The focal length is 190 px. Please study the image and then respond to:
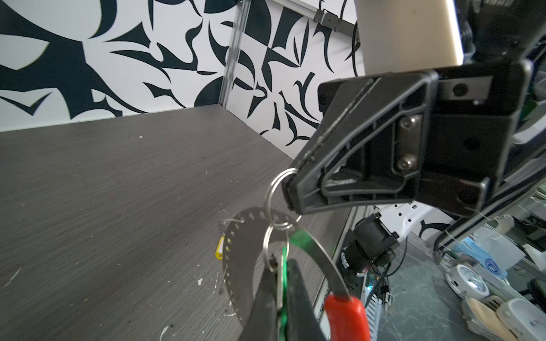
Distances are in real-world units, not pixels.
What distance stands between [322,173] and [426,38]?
88 millimetres

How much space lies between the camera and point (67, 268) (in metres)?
0.287

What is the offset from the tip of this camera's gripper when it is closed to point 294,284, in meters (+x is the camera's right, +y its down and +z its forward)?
(0.006, -0.007, -0.020)

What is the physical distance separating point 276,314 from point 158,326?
12.83 inches

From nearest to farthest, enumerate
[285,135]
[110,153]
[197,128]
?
1. [110,153]
2. [197,128]
3. [285,135]

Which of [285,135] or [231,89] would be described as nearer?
[285,135]

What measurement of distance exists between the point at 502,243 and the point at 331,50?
810 millimetres

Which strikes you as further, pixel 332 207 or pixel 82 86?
pixel 82 86

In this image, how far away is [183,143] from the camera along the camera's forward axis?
59.5 centimetres

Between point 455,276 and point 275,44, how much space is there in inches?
36.29

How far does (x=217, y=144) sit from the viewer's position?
2.160 feet

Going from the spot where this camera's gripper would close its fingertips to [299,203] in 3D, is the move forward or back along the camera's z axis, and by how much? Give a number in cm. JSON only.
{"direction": "back", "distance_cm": 1.7}

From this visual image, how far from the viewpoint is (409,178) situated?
102 mm

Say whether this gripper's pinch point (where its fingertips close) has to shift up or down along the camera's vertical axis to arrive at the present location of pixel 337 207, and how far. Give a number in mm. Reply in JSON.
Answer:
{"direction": "up", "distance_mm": 32}

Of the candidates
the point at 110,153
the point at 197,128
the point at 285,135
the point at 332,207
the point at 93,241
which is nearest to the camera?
the point at 332,207

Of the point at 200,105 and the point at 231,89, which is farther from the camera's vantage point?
the point at 231,89

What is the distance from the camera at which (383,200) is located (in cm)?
10.1

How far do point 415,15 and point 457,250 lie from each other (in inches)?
32.48

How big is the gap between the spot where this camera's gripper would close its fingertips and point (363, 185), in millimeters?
60

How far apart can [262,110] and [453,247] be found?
838mm

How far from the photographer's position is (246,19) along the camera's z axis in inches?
30.16

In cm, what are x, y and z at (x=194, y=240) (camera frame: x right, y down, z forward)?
(-17.4, 14.8, 38.7)

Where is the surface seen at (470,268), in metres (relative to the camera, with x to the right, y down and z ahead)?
(0.562, 0.293, 0.564)

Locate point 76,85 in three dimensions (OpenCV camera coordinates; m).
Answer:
(-0.523, -0.186, 0.489)

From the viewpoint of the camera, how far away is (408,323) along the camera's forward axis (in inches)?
16.46

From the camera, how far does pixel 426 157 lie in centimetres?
10.7

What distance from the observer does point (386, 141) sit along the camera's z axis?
0.100m
